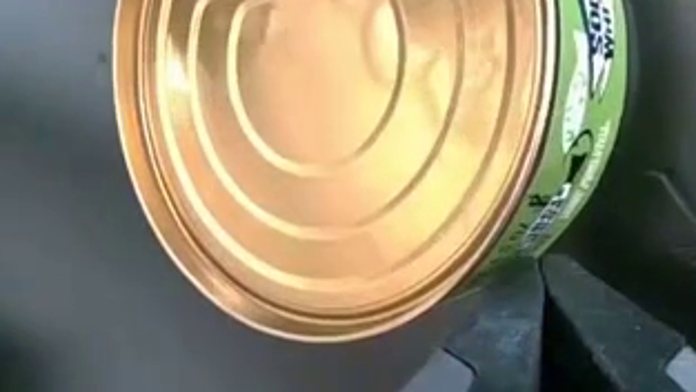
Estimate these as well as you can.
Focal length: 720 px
Relative to the camera, the spot at pixel (648, 277) sits at a depth of 11 cm.
Relative to the camera, the spot at pixel (445, 183) sits at a depth of 10 cm.
Relative to the camera, the spot at pixel (203, 103) sits at a depth of 12 cm.
